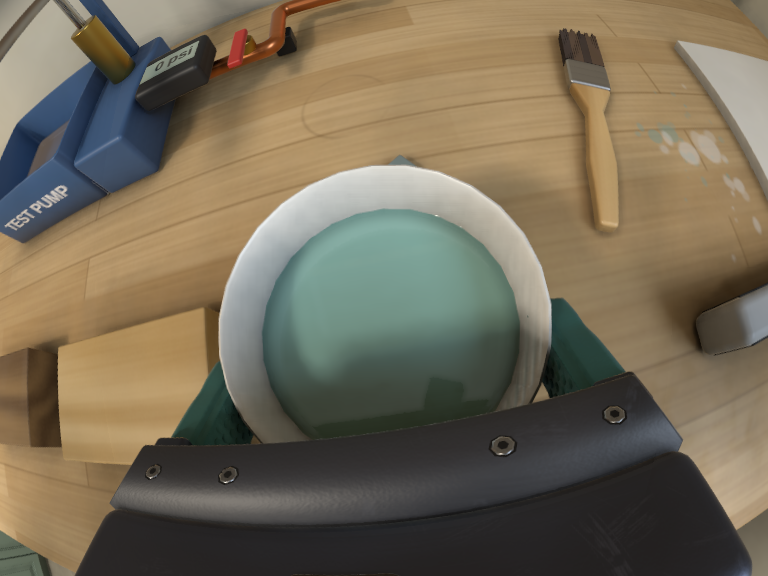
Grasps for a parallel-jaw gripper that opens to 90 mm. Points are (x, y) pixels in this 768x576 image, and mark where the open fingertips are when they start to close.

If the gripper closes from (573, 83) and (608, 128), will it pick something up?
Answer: No

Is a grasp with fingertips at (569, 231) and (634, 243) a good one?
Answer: No

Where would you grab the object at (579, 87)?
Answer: [[562, 106], [617, 118]]

